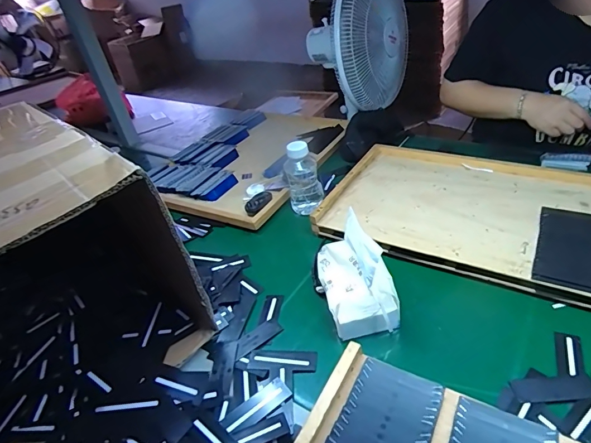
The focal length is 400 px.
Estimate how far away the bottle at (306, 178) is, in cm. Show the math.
Edges: (295, 140), (310, 214)
Real span: about 15.4 cm
Span in pixels = sqrt((310 - 295)^2 + (214 - 140)^2) = 76 px
Distance = focal length * real span / span in pixels = 400 * 15.4 / 76 = 81.1 cm
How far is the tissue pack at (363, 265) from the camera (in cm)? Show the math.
Edges: (348, 208), (391, 331)
Real span: about 19.4 cm
Span in pixels = sqrt((391 - 348)^2 + (331 - 208)^2) = 130 px
Distance = focal length * real span / span in pixels = 400 * 19.4 / 130 = 59.7 cm
